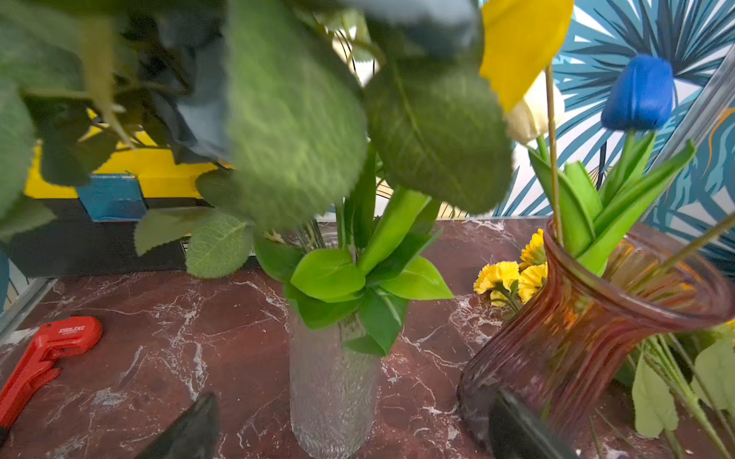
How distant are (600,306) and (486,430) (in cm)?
17.4

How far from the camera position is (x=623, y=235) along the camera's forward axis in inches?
8.06

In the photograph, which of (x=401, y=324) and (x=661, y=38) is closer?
(x=401, y=324)

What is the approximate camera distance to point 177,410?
0.280 meters

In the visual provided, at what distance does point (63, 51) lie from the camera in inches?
3.51

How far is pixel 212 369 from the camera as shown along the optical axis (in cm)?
31.6

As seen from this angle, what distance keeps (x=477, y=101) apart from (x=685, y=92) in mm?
846

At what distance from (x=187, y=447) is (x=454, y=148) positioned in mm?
97

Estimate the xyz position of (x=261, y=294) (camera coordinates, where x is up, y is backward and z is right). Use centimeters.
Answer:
(-8.8, -40.7, -15.3)

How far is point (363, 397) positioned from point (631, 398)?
1.122 ft

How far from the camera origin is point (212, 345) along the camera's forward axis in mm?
338

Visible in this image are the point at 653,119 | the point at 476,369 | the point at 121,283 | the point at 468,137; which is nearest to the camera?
the point at 468,137

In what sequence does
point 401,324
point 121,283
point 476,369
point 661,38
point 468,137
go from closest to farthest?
point 468,137 < point 401,324 < point 476,369 < point 121,283 < point 661,38

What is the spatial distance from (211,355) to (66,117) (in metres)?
0.302

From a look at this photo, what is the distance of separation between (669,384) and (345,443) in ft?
1.285

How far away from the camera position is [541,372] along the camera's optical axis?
9.13 inches

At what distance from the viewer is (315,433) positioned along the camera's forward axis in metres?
0.246

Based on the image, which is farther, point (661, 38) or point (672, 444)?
point (661, 38)

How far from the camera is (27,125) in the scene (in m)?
0.081

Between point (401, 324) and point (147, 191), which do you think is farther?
point (147, 191)

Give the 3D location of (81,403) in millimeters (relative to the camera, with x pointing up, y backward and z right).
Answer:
(-164, -273, -289)

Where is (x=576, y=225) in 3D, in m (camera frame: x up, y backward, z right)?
(0.002, -0.209, 0.144)

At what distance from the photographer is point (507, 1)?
9.0cm
